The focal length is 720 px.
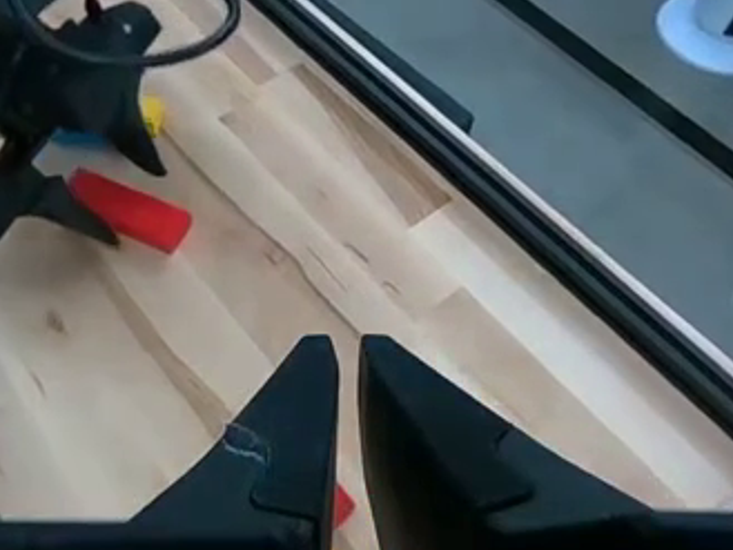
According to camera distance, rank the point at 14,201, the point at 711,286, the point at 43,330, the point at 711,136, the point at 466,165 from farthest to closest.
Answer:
1. the point at 711,136
2. the point at 711,286
3. the point at 466,165
4. the point at 43,330
5. the point at 14,201

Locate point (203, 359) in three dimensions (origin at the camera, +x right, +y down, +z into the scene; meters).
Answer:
(-0.101, 0.052, 0.440)

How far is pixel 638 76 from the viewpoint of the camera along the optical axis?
72.14 inches

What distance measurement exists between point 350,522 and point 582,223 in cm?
129.7

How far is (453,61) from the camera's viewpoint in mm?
1810

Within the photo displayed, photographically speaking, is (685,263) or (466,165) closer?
(466,165)

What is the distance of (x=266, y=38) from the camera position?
58.6 centimetres

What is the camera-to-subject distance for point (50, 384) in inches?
16.60

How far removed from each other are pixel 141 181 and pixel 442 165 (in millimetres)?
216

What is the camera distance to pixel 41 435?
1.331 feet

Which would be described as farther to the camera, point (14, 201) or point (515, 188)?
point (515, 188)

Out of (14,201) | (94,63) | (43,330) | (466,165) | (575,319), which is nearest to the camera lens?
(94,63)

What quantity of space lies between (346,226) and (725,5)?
1737 mm

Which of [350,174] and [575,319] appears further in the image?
[350,174]

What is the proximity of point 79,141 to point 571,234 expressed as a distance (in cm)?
35.1

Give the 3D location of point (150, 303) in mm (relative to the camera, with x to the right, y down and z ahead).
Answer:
(-140, 19, 456)

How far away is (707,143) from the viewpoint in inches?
68.46

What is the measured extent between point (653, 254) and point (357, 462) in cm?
130.3

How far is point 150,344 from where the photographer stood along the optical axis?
44.2cm

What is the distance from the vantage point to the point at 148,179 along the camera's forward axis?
0.505m

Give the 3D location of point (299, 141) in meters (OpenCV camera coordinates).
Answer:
(-0.051, -0.100, 0.535)

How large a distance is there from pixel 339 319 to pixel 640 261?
1234mm

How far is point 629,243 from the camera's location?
157.4 cm
